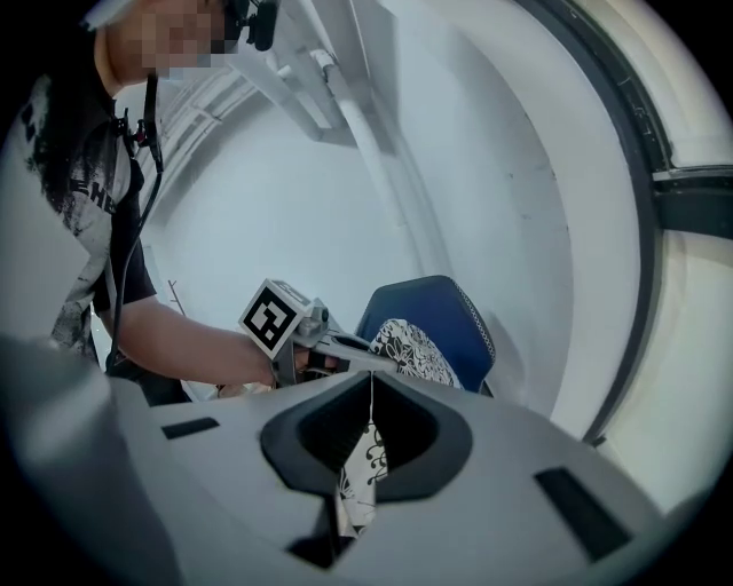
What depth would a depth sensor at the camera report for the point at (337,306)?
Approx. 1.61m.
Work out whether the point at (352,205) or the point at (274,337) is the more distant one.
The point at (352,205).
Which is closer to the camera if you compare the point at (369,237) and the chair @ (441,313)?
The chair @ (441,313).
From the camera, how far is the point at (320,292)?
Approx. 1.60m.
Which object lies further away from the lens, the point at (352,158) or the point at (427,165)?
The point at (352,158).
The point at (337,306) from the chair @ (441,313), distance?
Approx. 1.26m.
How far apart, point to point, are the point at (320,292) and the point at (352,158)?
Approx. 1.23m.
